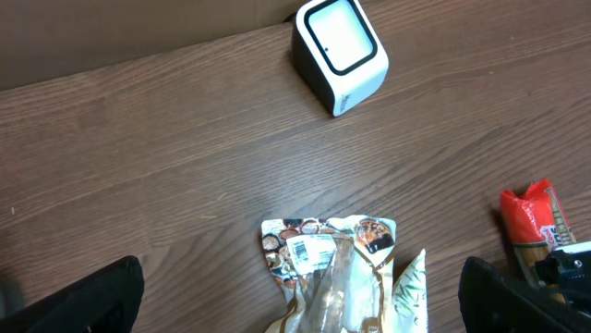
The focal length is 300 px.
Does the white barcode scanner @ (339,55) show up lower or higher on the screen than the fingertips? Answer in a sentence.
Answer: The white barcode scanner @ (339,55) is higher in the photo.
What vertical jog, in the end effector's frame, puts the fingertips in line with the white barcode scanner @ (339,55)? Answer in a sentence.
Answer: The up/down move of the end effector in its own frame that lines it up with the white barcode scanner @ (339,55) is 3.5 cm up.
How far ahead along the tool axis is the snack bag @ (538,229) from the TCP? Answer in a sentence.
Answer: The fingertips would draw level with the snack bag @ (538,229) after a forward move of 20.0 cm.
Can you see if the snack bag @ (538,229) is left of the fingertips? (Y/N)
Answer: N
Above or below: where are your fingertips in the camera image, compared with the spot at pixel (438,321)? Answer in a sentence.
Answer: In the camera image, the fingertips are above the spot at pixel (438,321).
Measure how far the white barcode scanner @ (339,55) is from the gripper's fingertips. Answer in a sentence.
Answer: The white barcode scanner @ (339,55) is located 30.8 cm from the end effector's fingertips.
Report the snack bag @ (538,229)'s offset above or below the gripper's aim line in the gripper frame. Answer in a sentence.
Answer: In the end effector's frame, the vertical correction needed to align with the snack bag @ (538,229) is 13.9 cm down.
